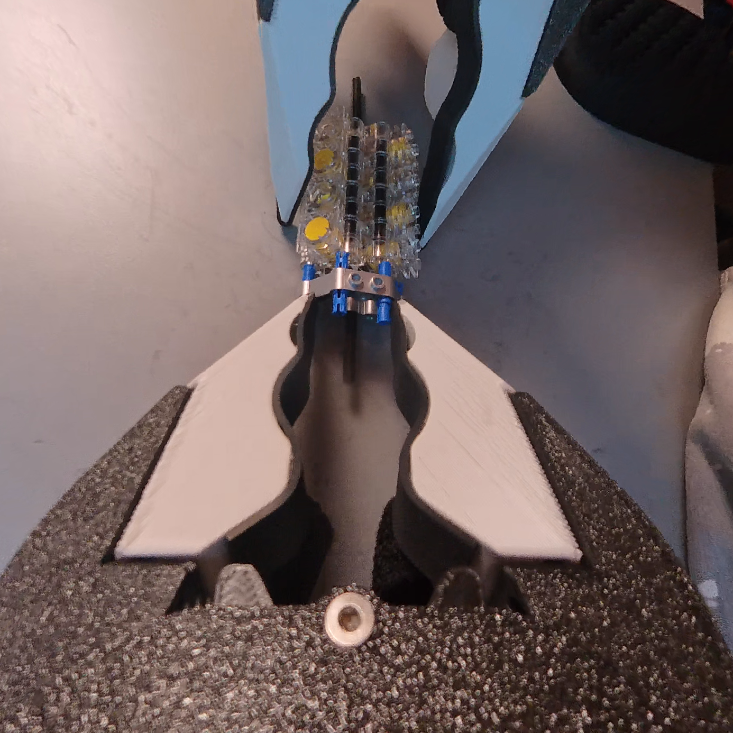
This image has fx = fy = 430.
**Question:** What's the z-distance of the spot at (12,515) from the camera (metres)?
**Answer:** 0.118 m.

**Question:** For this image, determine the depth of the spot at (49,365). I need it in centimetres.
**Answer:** 13.0 cm.

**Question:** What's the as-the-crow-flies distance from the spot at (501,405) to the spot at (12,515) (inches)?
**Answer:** 5.3 in.

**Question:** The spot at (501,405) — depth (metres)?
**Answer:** 0.093 m.

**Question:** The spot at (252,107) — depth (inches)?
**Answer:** 7.1 in.

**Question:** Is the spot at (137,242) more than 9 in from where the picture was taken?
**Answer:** Nope.

